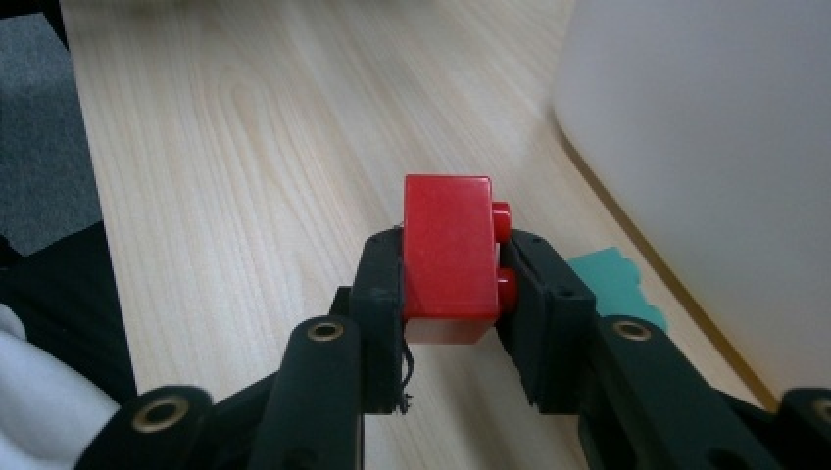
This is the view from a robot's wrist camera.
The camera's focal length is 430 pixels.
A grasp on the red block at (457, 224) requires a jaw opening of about 2.0 centimetres.
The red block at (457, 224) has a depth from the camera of 9.5 centimetres.
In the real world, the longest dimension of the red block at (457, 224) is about 3.9 centimetres.
